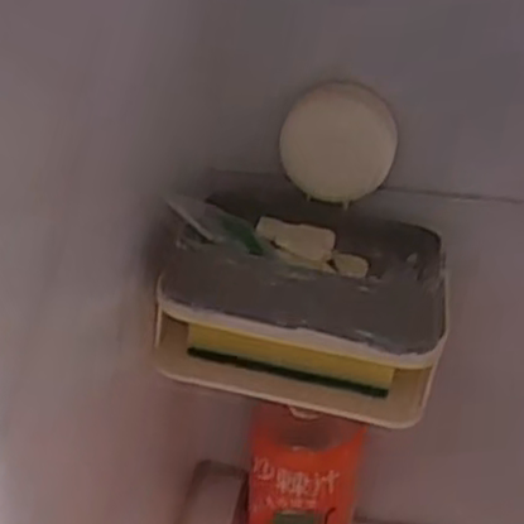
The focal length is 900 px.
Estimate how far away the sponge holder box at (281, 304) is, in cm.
42.3
